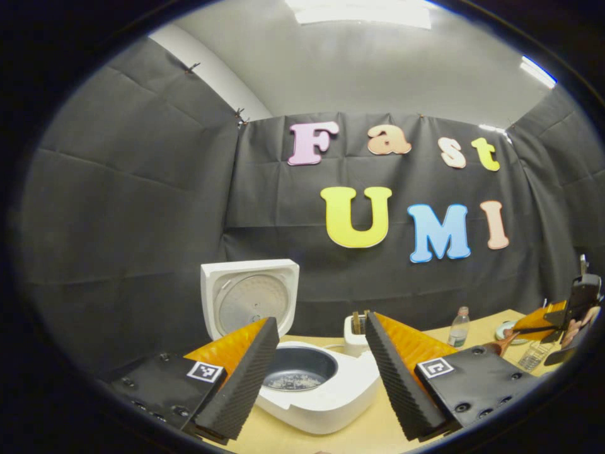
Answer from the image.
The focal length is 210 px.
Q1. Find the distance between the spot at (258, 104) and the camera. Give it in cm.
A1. 252.0

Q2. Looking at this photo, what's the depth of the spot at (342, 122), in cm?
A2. 110.1

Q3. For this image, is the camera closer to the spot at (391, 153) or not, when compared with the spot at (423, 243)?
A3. No

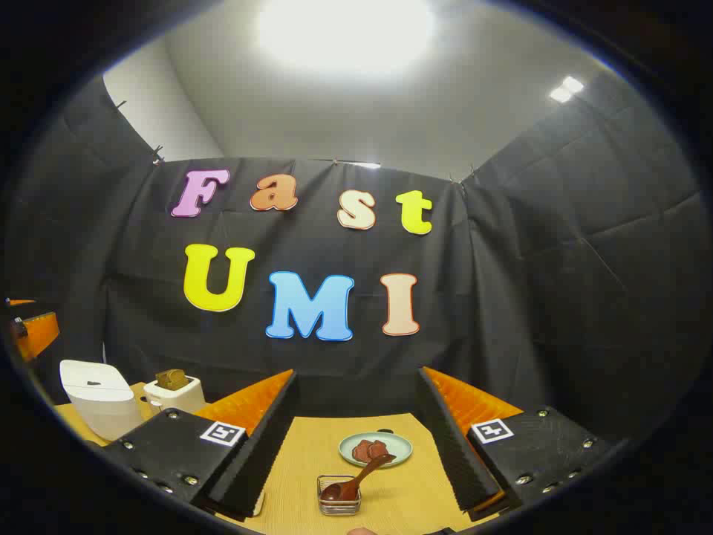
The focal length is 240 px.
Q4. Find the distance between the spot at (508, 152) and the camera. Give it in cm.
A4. 92.5

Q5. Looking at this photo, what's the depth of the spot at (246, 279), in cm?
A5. 93.8

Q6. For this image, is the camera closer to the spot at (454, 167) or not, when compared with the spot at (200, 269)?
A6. No

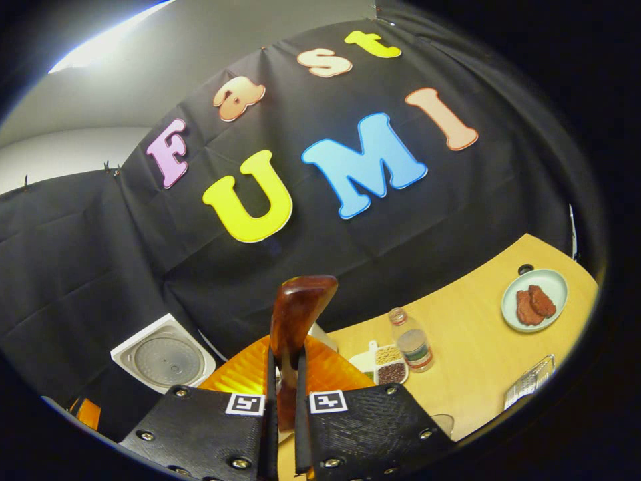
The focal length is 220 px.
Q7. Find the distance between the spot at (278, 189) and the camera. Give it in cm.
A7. 72.6

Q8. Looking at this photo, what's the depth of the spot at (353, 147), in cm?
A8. 66.3

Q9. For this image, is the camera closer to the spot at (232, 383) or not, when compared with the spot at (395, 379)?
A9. Yes

